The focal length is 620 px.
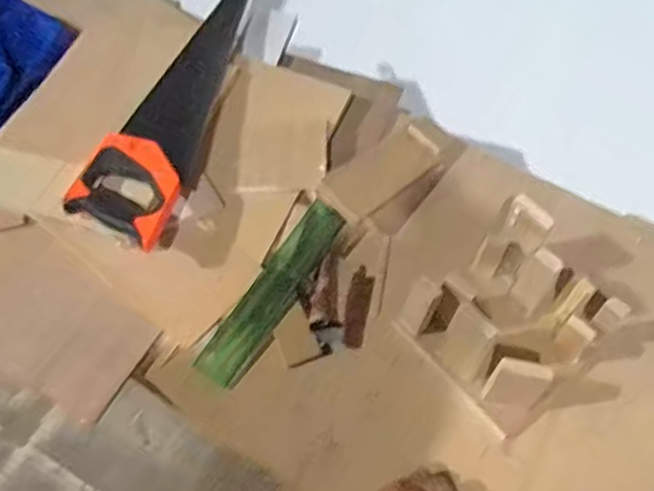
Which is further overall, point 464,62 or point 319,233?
point 464,62

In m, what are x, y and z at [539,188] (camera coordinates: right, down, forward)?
(0.299, -0.078, 0.872)

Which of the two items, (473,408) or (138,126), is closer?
(473,408)

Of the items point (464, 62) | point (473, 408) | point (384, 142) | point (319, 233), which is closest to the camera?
point (473, 408)

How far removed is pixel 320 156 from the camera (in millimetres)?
799

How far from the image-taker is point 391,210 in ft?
2.579

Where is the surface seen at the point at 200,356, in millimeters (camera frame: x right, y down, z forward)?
(-137, 122, 670)

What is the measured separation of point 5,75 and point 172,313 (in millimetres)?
365

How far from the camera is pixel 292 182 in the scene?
77.0cm

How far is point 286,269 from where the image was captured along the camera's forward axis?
2.354 feet

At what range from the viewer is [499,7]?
4.087 ft

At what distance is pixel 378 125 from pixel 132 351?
439 millimetres

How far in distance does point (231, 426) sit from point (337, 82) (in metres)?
0.484

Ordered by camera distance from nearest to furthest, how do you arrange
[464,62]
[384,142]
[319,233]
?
[319,233]
[384,142]
[464,62]

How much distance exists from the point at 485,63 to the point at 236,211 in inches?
30.52

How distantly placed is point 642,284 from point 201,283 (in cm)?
53.2

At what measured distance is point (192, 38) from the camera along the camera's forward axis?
84.3cm

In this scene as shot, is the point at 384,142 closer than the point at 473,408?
No

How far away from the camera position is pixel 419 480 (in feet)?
1.858

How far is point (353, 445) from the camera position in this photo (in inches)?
25.35

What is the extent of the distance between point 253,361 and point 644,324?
46.1cm

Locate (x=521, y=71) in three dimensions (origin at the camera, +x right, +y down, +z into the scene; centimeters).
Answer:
(39.9, -35.4, 129.2)

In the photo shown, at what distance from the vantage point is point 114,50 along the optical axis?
81.0 cm
